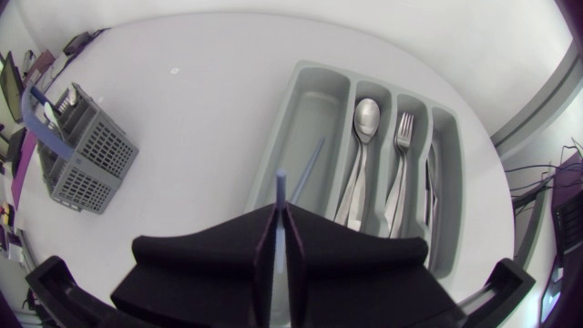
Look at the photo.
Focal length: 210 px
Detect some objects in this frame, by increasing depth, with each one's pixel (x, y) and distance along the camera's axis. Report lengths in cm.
silver fork: [394, 202]; 25.0 cm
silver spoon: [366, 121]; 28.7 cm
gray cutlery tray: [320, 100]; 32.5 cm

